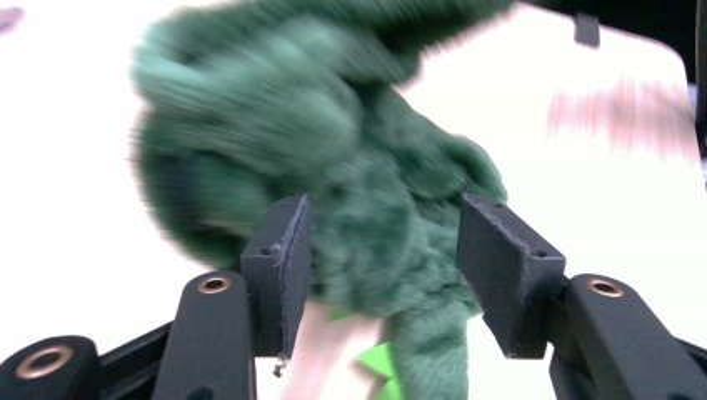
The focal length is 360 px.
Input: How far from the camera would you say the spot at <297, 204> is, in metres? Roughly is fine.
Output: 0.09 m.
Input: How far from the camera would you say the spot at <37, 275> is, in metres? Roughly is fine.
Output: 0.17 m.
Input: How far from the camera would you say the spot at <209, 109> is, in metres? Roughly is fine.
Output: 0.10 m.
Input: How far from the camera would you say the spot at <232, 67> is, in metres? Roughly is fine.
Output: 0.09 m.
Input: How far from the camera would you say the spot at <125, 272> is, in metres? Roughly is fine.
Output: 0.18 m.
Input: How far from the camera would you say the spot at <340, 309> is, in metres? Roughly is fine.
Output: 0.17 m.
